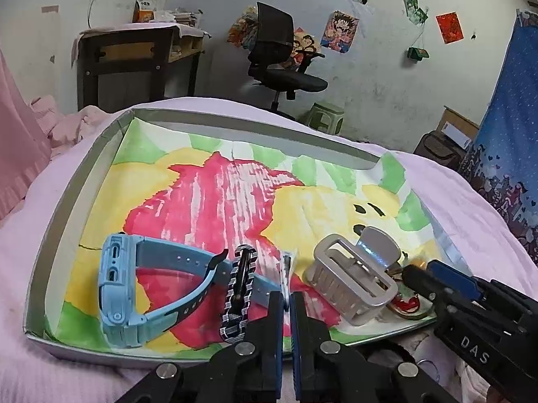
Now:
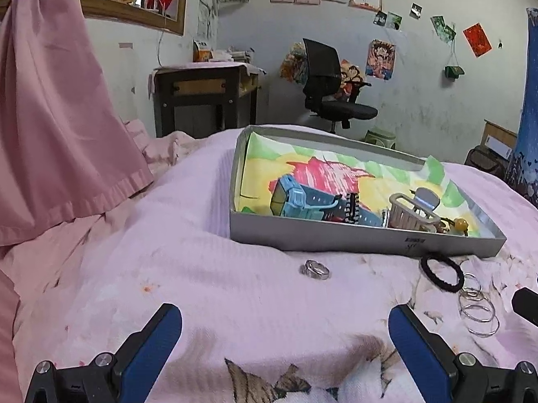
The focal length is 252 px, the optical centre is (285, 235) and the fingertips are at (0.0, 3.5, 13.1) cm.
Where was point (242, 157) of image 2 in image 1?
[103, 165]
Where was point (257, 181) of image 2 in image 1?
[113, 210]
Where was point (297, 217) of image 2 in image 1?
[115, 348]
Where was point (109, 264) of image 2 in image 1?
out of view
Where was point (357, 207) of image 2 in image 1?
[252, 276]
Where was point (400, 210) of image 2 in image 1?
[329, 276]
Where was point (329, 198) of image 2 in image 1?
[203, 266]
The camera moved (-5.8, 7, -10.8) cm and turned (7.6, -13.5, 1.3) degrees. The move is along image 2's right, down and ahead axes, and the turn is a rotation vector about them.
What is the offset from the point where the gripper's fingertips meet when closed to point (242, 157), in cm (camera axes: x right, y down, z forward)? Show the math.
Same point in image 1: (103, 165)
Lens distortion: too large to triangulate
Depth: about 31.7 cm
Right of the camera: about -5.6 cm
Down from the camera: about -10.3 cm
Offset = (right, down, depth) - fingertips = (-5.6, -10.3, 31.7) - (0.0, 3.5, 13.1) = (-5.6, -13.8, 18.6) cm
Between the fingers? no
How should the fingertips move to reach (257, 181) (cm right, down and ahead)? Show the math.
Same point in image 1: (113, 210)
Lens distortion: too large to triangulate
Depth: about 29.0 cm
Right of the camera = (x - centre x) * depth / focal length = (257 - 285) * 29.0 / 252 = -3.2 cm
Down from the camera = (y - centre y) * depth / focal length = (181 - 235) * 29.0 / 252 = -6.2 cm
Offset = (right, down, depth) - fingertips = (-3.2, -6.2, 29.0) - (0.0, 3.5, 13.1) = (-3.2, -9.7, 15.9) cm
Between the fingers? no
